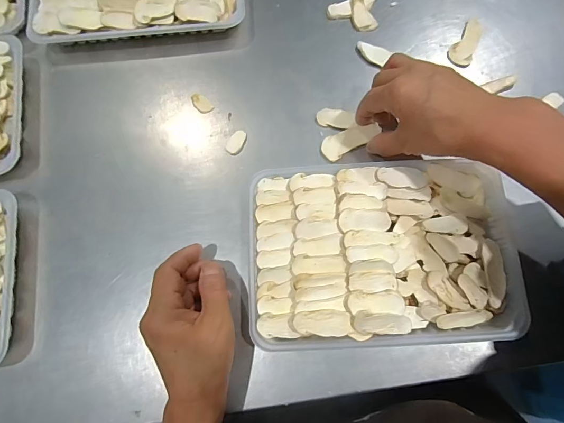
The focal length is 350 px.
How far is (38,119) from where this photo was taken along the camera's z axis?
1.291ft

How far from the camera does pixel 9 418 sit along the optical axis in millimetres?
319

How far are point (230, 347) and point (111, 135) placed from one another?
26.7 centimetres

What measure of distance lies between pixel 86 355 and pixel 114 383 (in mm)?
37

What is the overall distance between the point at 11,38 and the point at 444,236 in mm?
492

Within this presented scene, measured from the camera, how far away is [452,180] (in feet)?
1.034

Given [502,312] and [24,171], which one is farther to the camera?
[24,171]

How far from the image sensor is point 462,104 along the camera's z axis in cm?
25.3

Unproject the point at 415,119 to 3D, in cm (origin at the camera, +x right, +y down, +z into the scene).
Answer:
(10.6, -7.3, 26.9)

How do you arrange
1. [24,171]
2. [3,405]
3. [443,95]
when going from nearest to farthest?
1. [443,95]
2. [3,405]
3. [24,171]

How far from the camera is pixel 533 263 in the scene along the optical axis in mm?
312

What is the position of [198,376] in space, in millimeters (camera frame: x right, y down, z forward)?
(-60, 121, 259)

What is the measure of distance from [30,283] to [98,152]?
0.143 meters

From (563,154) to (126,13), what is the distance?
428mm

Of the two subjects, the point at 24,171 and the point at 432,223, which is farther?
the point at 24,171

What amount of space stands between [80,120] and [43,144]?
0.045m

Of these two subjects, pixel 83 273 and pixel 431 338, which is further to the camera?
pixel 83 273

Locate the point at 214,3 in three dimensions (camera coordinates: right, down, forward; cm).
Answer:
(-7.2, -22.5, 38.1)

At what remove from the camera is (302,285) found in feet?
0.954

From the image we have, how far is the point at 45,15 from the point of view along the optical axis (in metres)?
0.393

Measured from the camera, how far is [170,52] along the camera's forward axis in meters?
0.410

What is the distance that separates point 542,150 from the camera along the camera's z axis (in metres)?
0.223

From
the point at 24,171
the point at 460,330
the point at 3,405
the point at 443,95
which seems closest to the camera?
the point at 443,95
